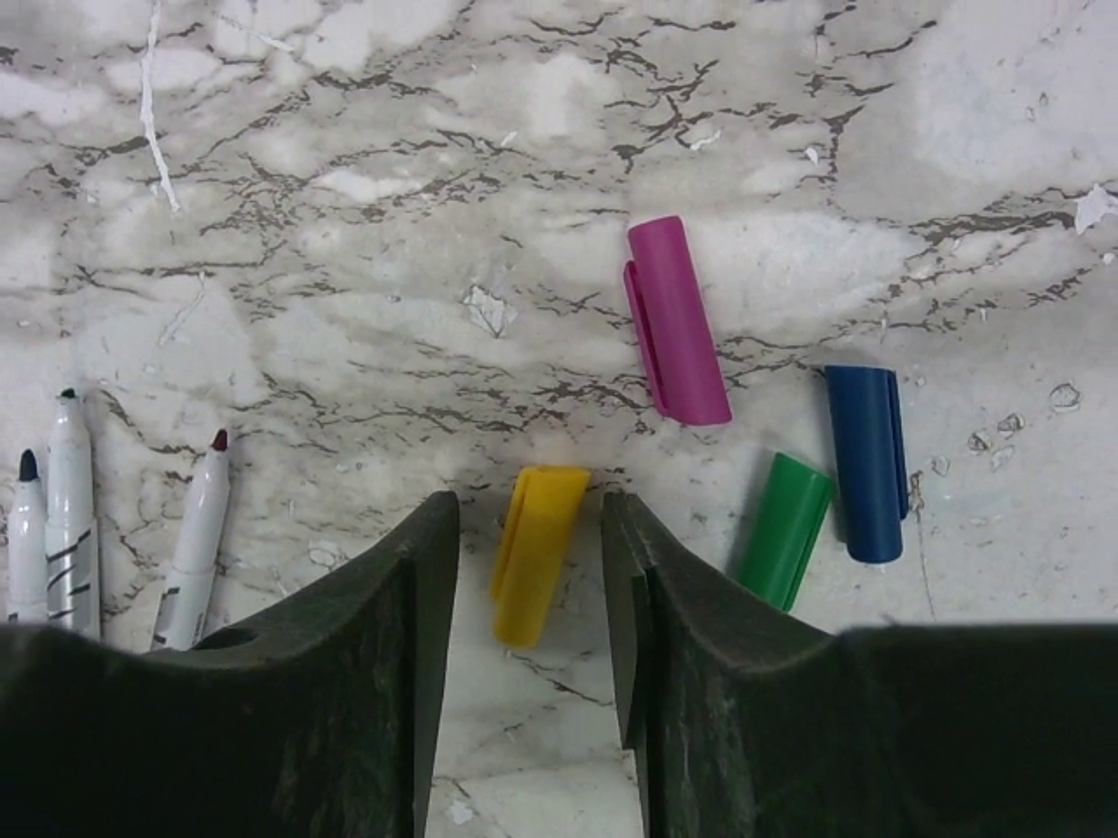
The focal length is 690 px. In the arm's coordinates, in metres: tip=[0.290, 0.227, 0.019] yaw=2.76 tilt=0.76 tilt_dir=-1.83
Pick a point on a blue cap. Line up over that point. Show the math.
Blue cap: at (863, 393)
Where the gripper would land: (530, 506)
Error right in the picture ≈ 0.066 m
Error up in the picture ≈ 0.026 m
Picture right, in the arm's axes = (cos(yaw), sin(yaw)) = (cos(2.76), sin(2.76)) = (-0.928, 0.372)
Picture up, in the arm's axes = (-sin(yaw), cos(yaw)) = (-0.372, -0.928)
Move = error right × picture right + error up × picture up = 0.066 × (-0.928, 0.372) + 0.026 × (-0.372, -0.928) = (-0.071, 0.000) m
Goal = tip + move = (0.290, 0.227) + (-0.071, 0.000) = (0.219, 0.227) m
Distance to move = √((-0.071)² + 0.000²) = 0.071 m
Already lined up (within 0.02 m)? 0.071 ≥ 0.02, so no
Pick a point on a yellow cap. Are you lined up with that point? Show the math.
Yellow cap: at (549, 493)
Where the gripper would land: (530, 506)
Error right in the picture ≈ 0.005 m
Error up in the picture ≈ 0.004 m
Picture right, in the arm's axes = (cos(yaw), sin(yaw)) = (cos(2.76), sin(2.76)) = (-0.928, 0.372)
Picture up, in the arm's axes = (-sin(yaw), cos(yaw)) = (-0.372, -0.928)
Move = error right × picture right + error up × picture up = 0.005 × (-0.928, 0.372) + 0.004 × (-0.372, -0.928) = (-0.006, -0.002) m
Goal = tip + move = (0.290, 0.227) + (-0.006, -0.002) = (0.284, 0.225) m
Distance to move = √((-0.006)² + (-0.002)²) = 0.006 m
Lined up (within 0.02 m)? 0.006 < 0.02, so yes
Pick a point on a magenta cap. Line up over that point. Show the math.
Magenta cap: at (673, 332)
Where the gripper would land: (530, 506)
Error right in the picture ≈ 0.029 m
Error up in the picture ≈ 0.037 m
Picture right, in the arm's axes = (cos(yaw), sin(yaw)) = (cos(2.76), sin(2.76)) = (-0.928, 0.372)
Picture up, in the arm's axes = (-sin(yaw), cos(yaw)) = (-0.372, -0.928)
Move = error right × picture right + error up × picture up = 0.029 × (-0.928, 0.372) + 0.037 × (-0.372, -0.928) = (-0.041, -0.024) m
Goal = tip + move = (0.290, 0.227) + (-0.041, -0.024) = (0.249, 0.203) m
Distance to move = √((-0.041)² + (-0.024)²) = 0.048 m
Already lined up (within 0.02 m)? 0.048 ≥ 0.02, so no
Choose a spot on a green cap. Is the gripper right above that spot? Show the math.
Green cap: at (797, 493)
Where the gripper would land: (530, 506)
Error right in the picture ≈ 0.055 m
Error up in the picture ≈ 0.005 m
Picture right, in the arm's axes = (cos(yaw), sin(yaw)) = (cos(2.76), sin(2.76)) = (-0.928, 0.372)
Picture up, in the arm's axes = (-sin(yaw), cos(yaw)) = (-0.372, -0.928)
Move = error right × picture right + error up × picture up = 0.055 × (-0.928, 0.372) + 0.005 × (-0.372, -0.928) = (-0.053, 0.016) m
Goal = tip + move = (0.290, 0.227) + (-0.053, 0.016) = (0.237, 0.243) m
Distance to move = √((-0.053)² + 0.016²) = 0.055 m
Lined up (within 0.02 m)? 0.055 ≥ 0.02, so no
